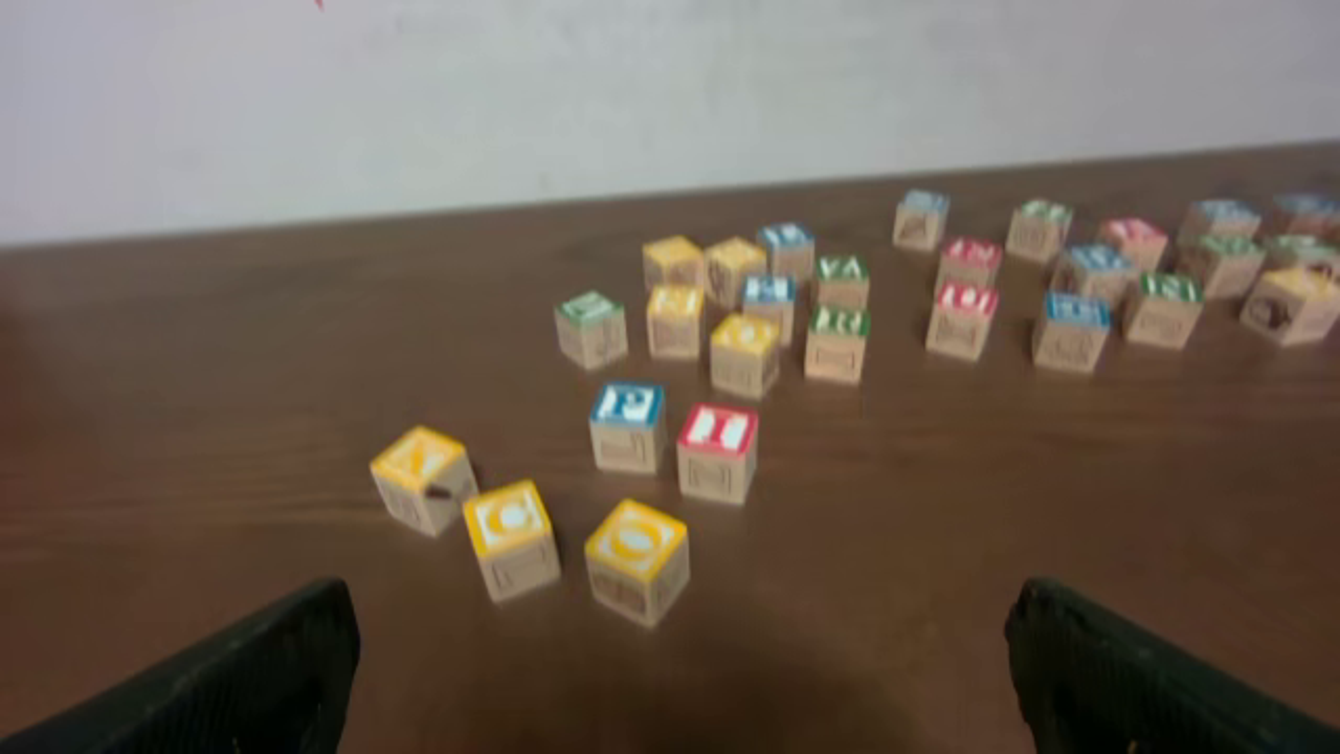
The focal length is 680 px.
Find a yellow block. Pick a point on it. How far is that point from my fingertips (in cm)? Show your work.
Where the fingertips would meet: at (668, 618), depth ≈ 9.5 cm
Yellow block: at (639, 535), depth ≈ 25.8 cm
Forward = object depth - fingertip depth = 25.8 - 9.5 = 16.3 cm
Right of the fingertips ≈ -1.2 cm
Down from the fingertips ≈ 2.6 cm
Distance = sqrt(forward^2 + right^2 + down^2) = sqrt(16.3^2 + (-1.2)^2 + 2.6^2) = 16.5 cm
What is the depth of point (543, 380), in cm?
38.6
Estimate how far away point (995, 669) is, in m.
0.240
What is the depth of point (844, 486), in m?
0.312
